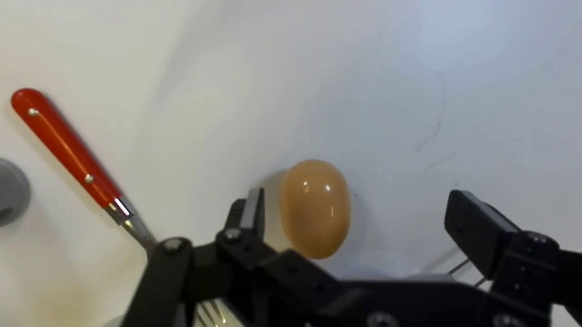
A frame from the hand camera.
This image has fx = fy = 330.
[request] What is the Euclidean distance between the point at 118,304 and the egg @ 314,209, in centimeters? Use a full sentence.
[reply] The segment joining the point at 118,304 and the egg @ 314,209 has a length of 15.8 cm.
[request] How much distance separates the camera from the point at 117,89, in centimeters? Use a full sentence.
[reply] The point at 117,89 is at a depth of 21.3 cm.
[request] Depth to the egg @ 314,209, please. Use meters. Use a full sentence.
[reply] Measured from the camera, the egg @ 314,209 is 0.183 m away.
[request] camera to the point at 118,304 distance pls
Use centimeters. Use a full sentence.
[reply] The depth of the point at 118,304 is 23.1 cm.
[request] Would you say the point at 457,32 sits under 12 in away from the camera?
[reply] yep
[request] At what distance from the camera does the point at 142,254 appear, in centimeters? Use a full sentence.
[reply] Looking through the camera, the point at 142,254 is about 22.8 cm away.
